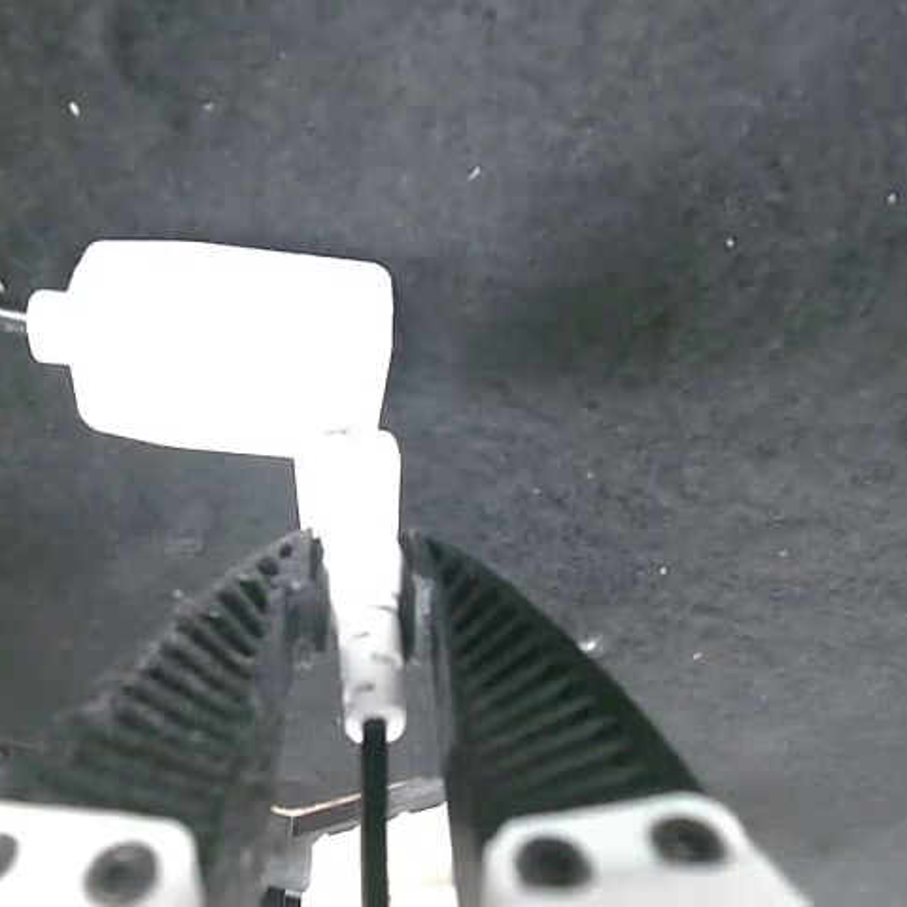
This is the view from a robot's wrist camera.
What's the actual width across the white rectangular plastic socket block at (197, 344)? 3.3 centimetres
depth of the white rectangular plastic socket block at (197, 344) 13.3 centimetres
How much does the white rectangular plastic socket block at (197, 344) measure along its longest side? 5.7 centimetres
